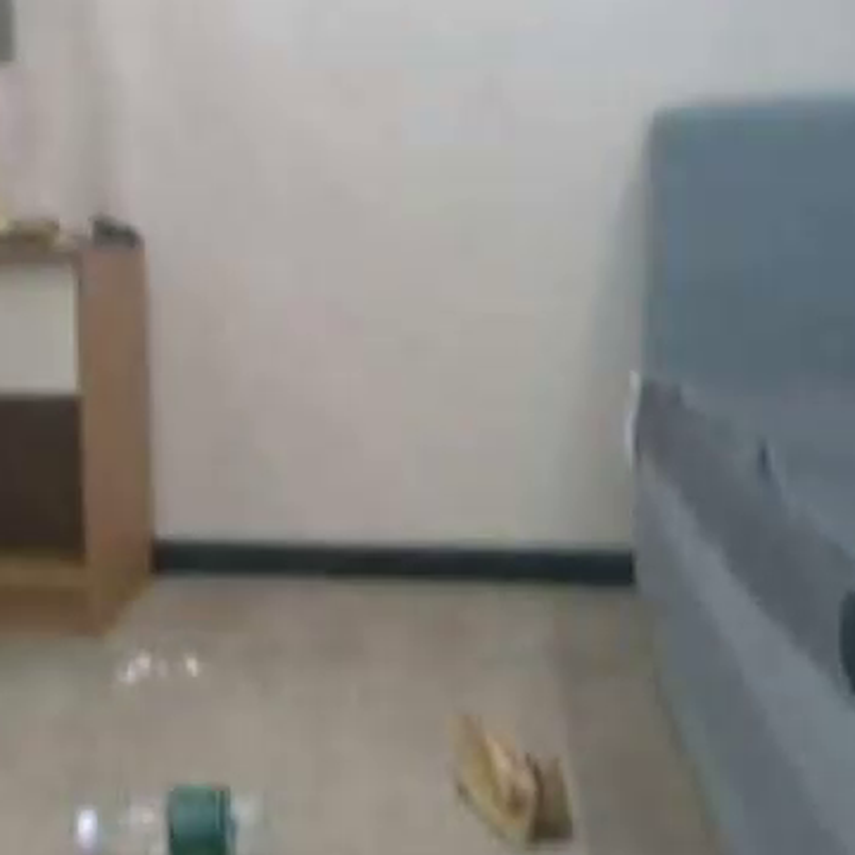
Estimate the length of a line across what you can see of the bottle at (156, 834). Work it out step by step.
True size ≈ 17.3 cm
Opposite edges: (74, 834), (260, 834)
Size in pixels = 260 - 74 = 186 px
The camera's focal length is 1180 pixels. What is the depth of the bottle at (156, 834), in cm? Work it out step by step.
Depth = focal length × true size / size in pixels = 1180 × 17.3 / 186 = 109.8 cm
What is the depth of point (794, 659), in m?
0.73
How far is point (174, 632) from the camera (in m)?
1.76
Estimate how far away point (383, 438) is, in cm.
197.8
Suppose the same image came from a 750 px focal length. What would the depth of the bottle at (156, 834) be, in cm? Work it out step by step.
Depth = focal length × true size / size in pixels = 750 × 17.3 / 186 = 69.8 cm
